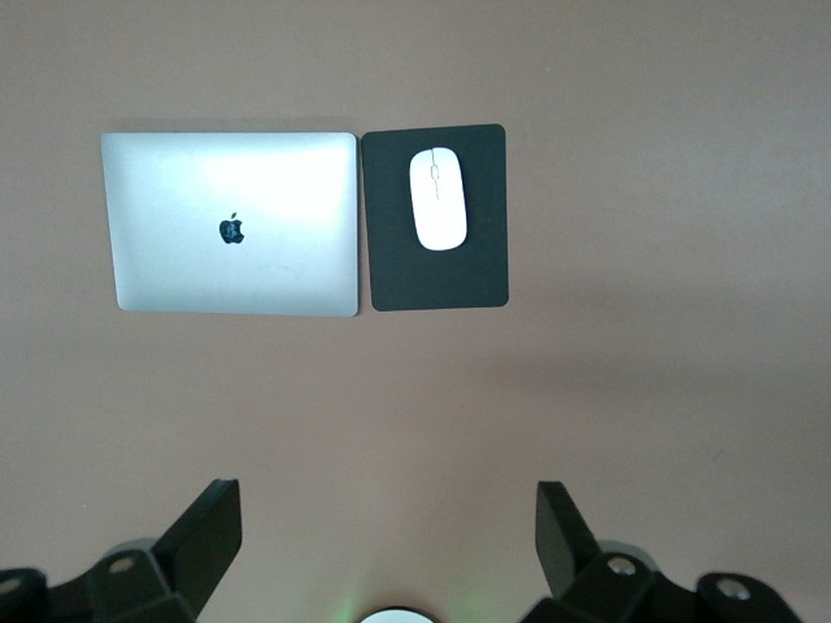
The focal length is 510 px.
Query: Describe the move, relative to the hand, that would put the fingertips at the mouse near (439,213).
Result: 3.2 cm right / 14.3 cm up / 42.1 cm forward.
